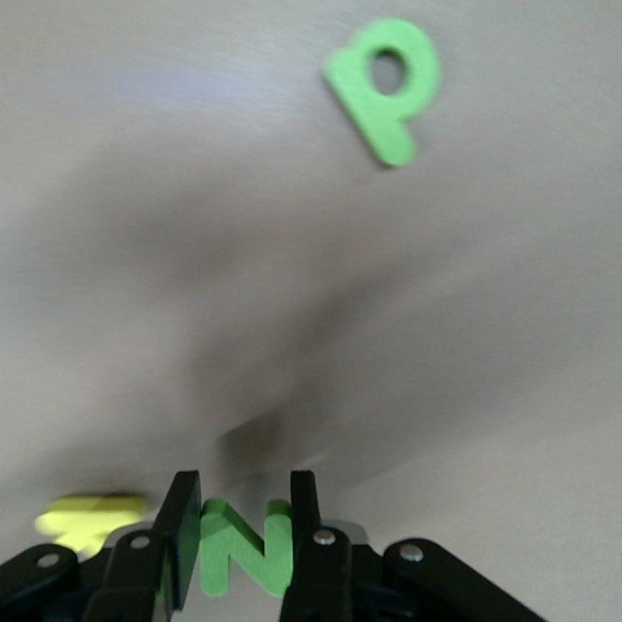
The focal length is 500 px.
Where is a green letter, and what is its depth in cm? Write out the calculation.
Position in the image: (380, 115)
Edges: (352, 117), (437, 62)
Span in the image = √((437 - 352)² + (117 - 62)²) = 101 px
Actual span ≈ 2.6 cm
Depth = focal length × actual span / span in the image = 500 × 2.6 / 101 = 12.9 cm
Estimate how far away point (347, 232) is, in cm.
15.3
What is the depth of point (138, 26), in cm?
13.6
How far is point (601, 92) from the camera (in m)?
0.137
